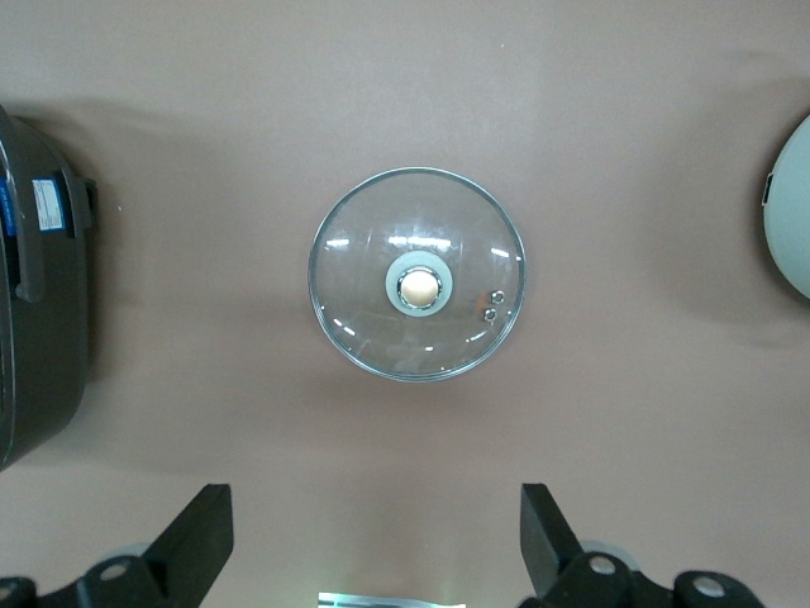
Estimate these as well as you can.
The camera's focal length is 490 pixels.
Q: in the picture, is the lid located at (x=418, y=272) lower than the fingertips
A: No.
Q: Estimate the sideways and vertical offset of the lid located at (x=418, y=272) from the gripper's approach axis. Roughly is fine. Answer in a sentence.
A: Shift 2 centimetres right and 7 centimetres up.
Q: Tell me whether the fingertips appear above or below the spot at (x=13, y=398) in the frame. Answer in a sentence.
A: In the frame, the fingertips are below the spot at (x=13, y=398).
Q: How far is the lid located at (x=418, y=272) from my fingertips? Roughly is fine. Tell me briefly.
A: 34 centimetres, roughly.
